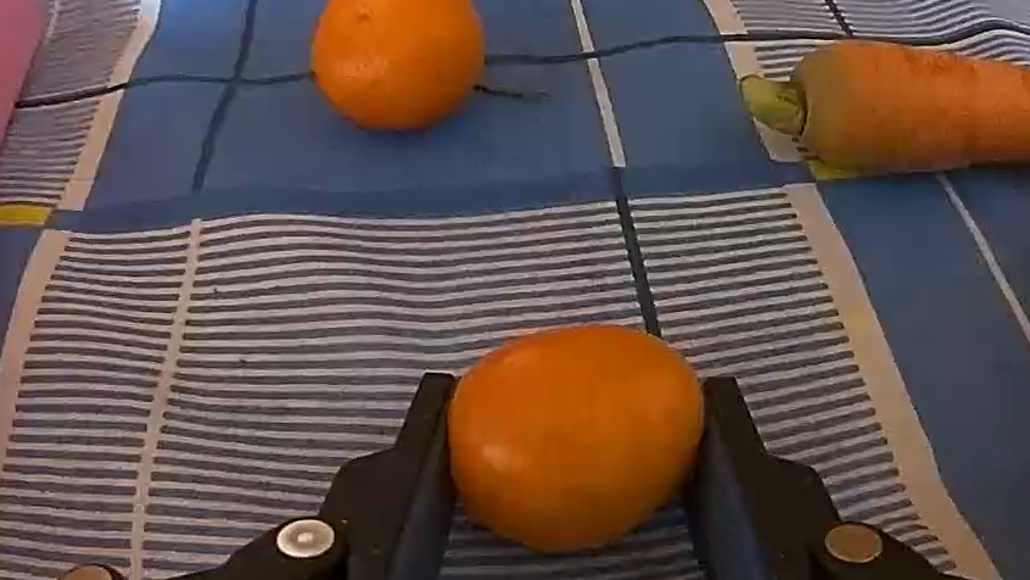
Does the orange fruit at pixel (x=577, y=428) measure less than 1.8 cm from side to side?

No.

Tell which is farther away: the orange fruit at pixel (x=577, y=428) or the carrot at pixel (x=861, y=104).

carrot

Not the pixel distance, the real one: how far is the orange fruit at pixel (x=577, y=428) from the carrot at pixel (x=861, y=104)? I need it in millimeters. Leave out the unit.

97

